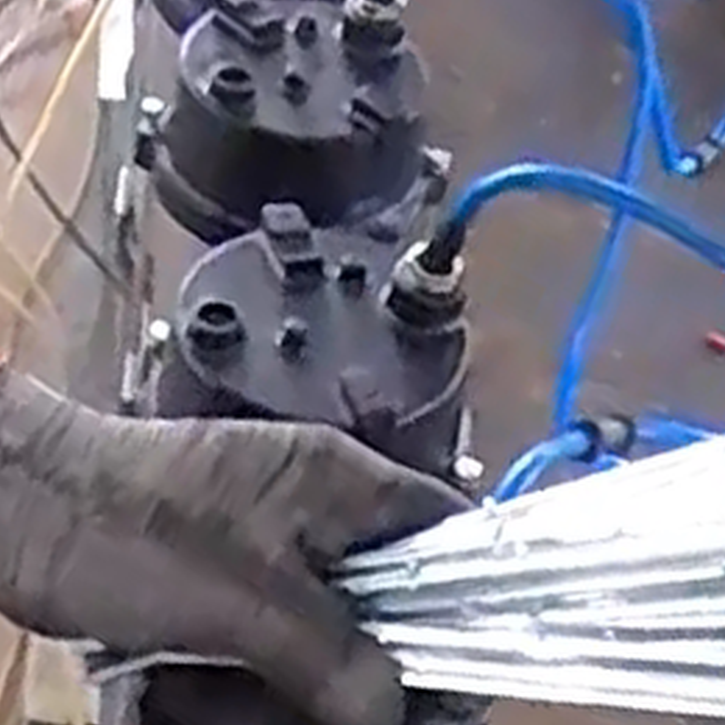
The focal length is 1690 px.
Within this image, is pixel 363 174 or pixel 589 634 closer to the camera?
pixel 589 634

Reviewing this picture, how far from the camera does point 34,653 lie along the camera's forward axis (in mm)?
1491

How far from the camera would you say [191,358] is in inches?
24.32

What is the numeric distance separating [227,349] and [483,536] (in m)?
0.19

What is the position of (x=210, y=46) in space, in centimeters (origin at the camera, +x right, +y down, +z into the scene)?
(-6.8, -14.2, 75.1)

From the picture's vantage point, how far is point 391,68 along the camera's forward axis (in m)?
0.74

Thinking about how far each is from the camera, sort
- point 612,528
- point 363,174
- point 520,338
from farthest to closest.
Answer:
point 520,338, point 363,174, point 612,528

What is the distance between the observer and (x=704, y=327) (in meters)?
1.02

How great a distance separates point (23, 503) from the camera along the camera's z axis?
450 mm

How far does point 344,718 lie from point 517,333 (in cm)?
53.0

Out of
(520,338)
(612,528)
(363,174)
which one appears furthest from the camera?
(520,338)

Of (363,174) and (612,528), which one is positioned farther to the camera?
(363,174)

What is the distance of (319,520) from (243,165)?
0.32 m

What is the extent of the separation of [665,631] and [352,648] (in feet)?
0.27

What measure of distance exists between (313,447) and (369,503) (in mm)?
23

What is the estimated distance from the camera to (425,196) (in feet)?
2.48

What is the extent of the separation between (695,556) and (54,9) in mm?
1998

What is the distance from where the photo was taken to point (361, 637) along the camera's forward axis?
45.5 centimetres

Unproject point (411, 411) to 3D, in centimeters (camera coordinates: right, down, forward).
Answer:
(1.7, 1.7, 61.2)

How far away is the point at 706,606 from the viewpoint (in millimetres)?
445

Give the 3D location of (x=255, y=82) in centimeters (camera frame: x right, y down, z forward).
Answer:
(-4.6, -12.0, 72.1)

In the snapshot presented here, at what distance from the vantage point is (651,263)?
1.03 metres

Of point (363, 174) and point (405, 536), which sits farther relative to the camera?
point (363, 174)
